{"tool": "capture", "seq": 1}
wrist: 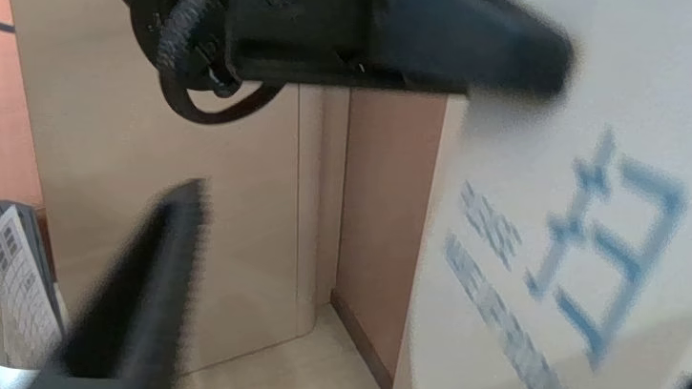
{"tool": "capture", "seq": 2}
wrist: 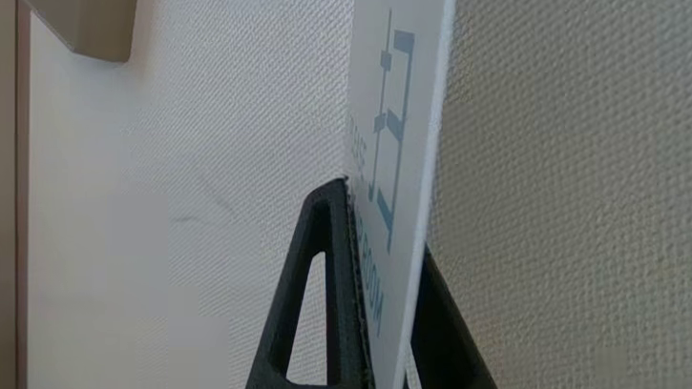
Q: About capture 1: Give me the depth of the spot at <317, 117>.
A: ~93.2 centimetres
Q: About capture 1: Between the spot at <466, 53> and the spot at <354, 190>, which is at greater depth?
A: The spot at <354, 190>
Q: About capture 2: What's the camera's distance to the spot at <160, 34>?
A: ~17.5 centimetres
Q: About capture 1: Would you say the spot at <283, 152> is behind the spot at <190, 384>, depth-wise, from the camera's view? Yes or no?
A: No
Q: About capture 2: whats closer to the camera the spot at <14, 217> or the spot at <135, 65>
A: The spot at <135, 65>
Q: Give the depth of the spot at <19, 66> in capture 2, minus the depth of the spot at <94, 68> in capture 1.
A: -9.8 centimetres
